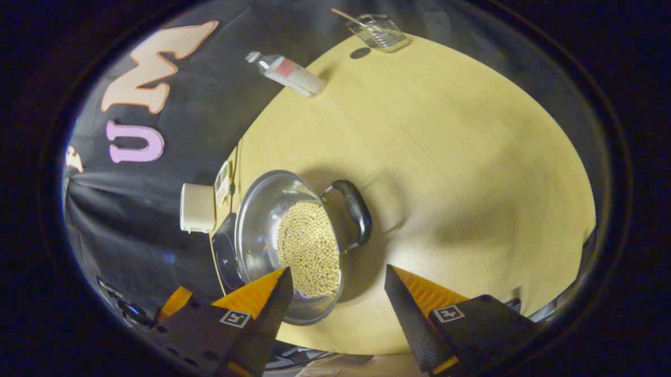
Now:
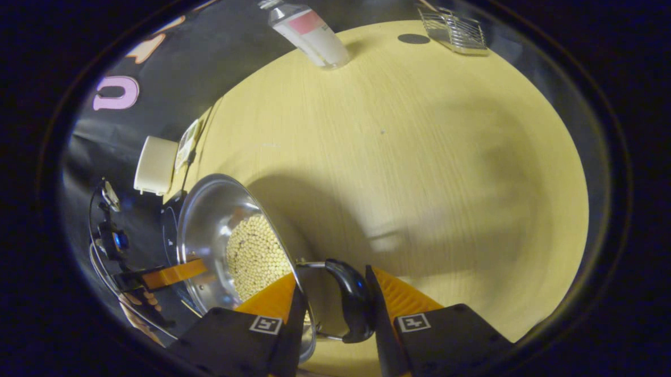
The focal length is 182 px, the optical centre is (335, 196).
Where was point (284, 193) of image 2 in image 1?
[313, 180]
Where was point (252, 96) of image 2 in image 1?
[268, 130]
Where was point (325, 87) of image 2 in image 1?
[317, 109]
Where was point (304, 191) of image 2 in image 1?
[325, 173]
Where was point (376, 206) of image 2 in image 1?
[370, 164]
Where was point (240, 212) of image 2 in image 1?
[285, 201]
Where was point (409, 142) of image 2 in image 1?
[375, 122]
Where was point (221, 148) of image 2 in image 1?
[256, 171]
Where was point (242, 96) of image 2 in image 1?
[260, 132]
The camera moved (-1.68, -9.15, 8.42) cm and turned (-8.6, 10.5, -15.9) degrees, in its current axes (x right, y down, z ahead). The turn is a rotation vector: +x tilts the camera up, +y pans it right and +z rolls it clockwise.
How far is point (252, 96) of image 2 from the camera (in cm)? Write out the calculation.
Match in image 1: (268, 130)
Lens distortion: too large to triangulate
Depth by eye: about 30.7 cm
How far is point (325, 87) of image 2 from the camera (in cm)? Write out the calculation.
Match in image 1: (317, 109)
Lens distortion: too large to triangulate
Depth by eye: about 21.8 cm
